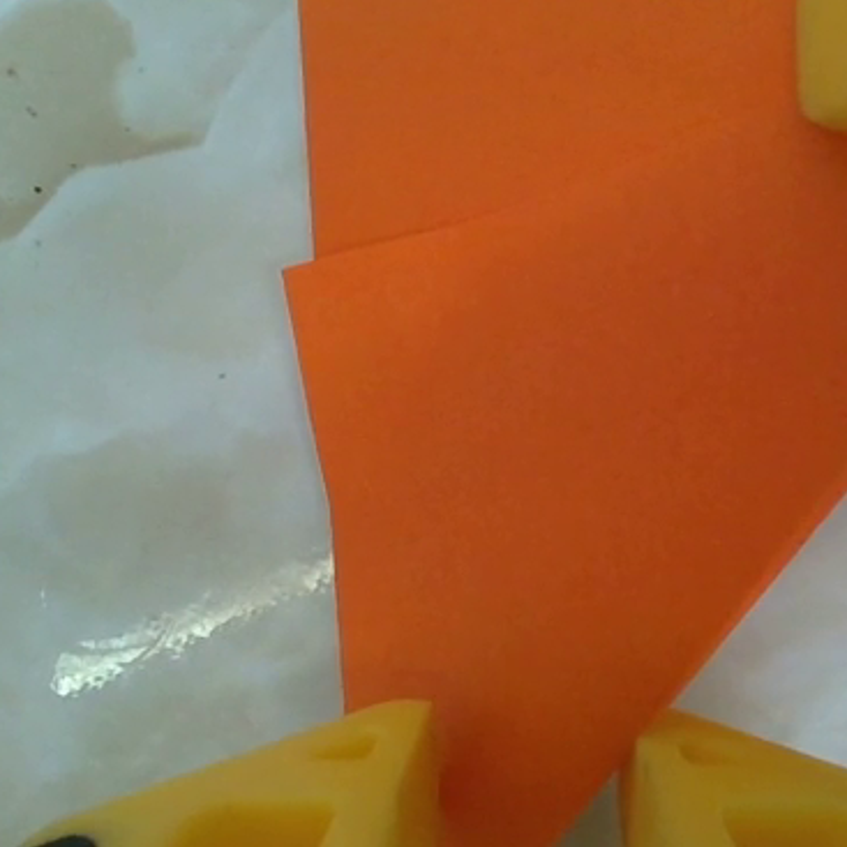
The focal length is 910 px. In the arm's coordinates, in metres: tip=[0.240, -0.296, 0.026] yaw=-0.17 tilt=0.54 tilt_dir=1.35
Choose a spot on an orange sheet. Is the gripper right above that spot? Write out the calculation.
Orange sheet: at (654, 310)
Spot straight below the gripper: (528, 730)
Error right in the picture ≈ 0.013 m
Error up in the picture ≈ 0.046 m
Picture right, in the arm's axes = (cos(yaw), sin(yaw)) = (cos(-0.17), sin(-0.17)) = (0.986, -0.169)
Picture up, in the arm's axes = (-sin(yaw), cos(yaw)) = (0.169, 0.986)
Move = error right × picture right + error up × picture up = 0.013 × (0.986, -0.169) + 0.046 × (0.169, 0.986) = (0.021, 0.043) m
Goal = tip + move = (0.240, -0.296) + (0.021, 0.043) = (0.261, -0.253) m
Distance to move = √(0.021² + 0.043²) = 0.048 m
Lined up (within 0.02 m)? 0.048 ≥ 0.02, so no
